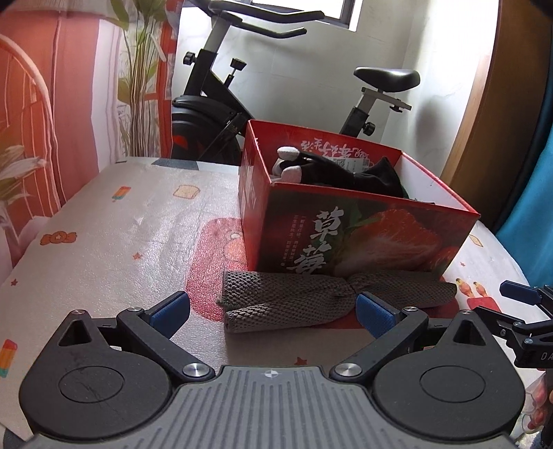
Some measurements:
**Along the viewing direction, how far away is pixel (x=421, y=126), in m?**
Approximately 0.822 meters.

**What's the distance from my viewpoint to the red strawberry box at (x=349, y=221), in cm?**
I'd say 24.5 centimeters.

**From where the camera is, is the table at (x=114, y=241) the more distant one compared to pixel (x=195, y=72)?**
no

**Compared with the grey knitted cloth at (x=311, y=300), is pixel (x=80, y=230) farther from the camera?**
yes

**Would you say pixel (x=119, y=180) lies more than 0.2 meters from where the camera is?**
yes

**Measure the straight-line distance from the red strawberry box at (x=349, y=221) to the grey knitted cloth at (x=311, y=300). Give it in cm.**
That's roughly 8.6 centimeters.

